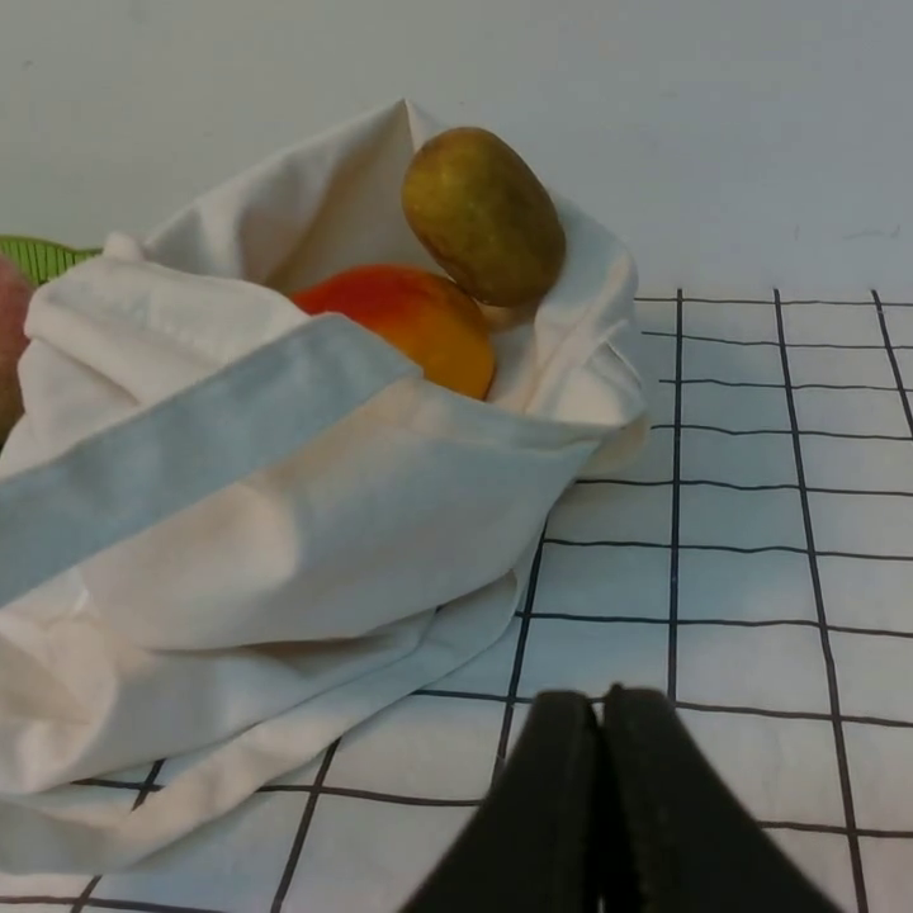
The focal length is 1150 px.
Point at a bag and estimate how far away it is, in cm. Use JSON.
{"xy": [230, 559], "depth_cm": 29.1}
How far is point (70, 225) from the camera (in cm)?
58.2
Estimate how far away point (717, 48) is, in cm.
51.5
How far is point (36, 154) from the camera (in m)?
0.559
